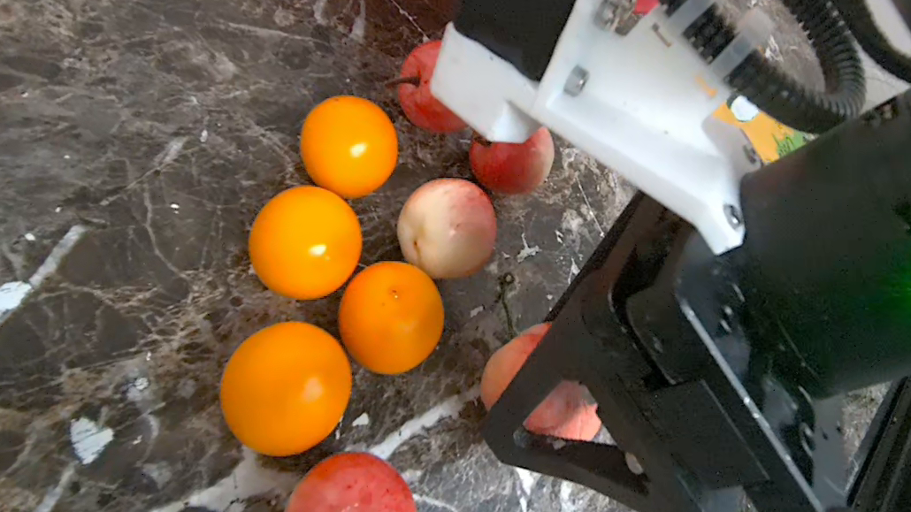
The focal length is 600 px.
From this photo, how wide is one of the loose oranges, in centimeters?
Looks like 3.3 centimeters.
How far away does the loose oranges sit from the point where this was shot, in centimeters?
Close to 17.5 centimeters.
